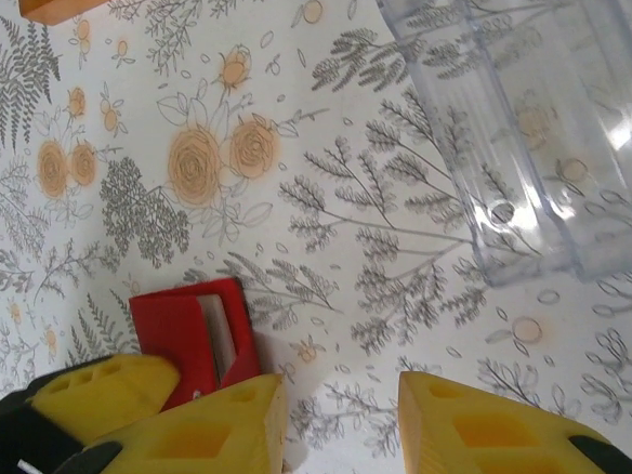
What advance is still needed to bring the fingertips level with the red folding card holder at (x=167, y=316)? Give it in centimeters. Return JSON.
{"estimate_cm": 10.9}
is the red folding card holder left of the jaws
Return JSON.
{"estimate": true}
